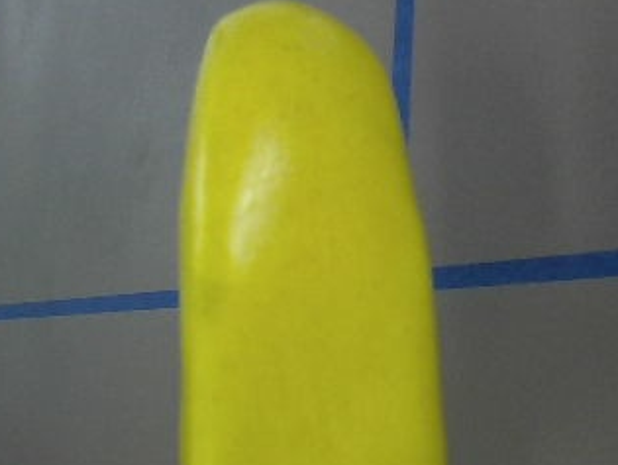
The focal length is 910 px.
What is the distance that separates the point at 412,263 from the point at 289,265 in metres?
0.02

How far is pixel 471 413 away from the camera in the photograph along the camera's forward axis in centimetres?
35.9

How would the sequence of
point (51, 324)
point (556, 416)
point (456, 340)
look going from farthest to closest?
1. point (51, 324)
2. point (456, 340)
3. point (556, 416)

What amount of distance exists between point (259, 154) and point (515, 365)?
0.826 ft

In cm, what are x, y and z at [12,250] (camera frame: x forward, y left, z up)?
(59.0, 19.7, -1.1)

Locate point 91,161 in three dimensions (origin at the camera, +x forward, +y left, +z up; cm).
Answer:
(55.9, 13.6, 4.4)

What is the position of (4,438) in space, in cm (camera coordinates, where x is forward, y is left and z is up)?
(54.4, 18.9, -12.8)

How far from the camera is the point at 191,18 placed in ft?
1.75

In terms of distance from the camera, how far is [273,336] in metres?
0.12

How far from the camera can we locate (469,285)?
1.230 feet

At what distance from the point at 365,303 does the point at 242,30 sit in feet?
0.17

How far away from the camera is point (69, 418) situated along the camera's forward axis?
20.06 inches

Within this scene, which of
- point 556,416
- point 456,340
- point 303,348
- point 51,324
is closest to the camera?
point 303,348

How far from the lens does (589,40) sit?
1.225 ft

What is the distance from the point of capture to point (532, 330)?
353mm

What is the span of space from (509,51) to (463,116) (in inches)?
1.24

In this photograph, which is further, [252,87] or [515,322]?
[515,322]

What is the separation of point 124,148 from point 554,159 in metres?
0.27

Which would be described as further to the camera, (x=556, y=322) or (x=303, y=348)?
(x=556, y=322)

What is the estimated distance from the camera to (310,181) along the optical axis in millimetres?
123

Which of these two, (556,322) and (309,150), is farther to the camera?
(556,322)

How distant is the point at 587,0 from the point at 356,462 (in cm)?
31.2

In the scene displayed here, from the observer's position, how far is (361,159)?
0.13 m
